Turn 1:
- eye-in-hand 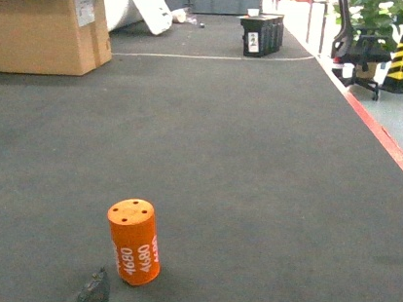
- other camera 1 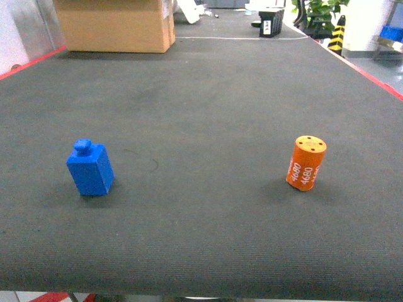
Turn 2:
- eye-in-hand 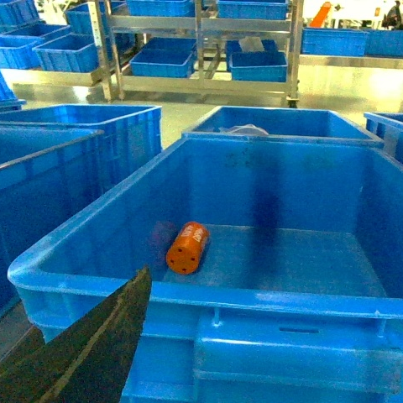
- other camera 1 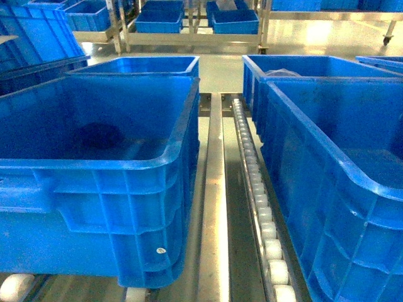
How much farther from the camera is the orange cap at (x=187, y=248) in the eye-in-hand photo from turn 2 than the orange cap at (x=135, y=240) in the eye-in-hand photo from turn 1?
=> 2.6 inches.
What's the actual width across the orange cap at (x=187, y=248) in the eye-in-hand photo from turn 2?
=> Approx. 1.7 inches.
